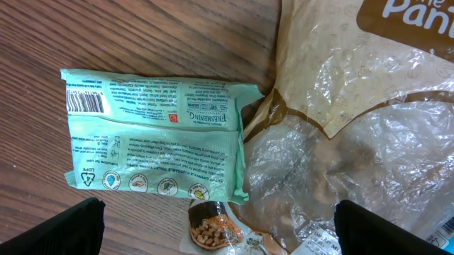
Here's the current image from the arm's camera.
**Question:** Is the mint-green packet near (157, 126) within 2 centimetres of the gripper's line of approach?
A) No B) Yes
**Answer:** A

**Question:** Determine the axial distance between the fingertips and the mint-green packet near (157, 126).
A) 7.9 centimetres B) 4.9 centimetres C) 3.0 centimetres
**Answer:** B

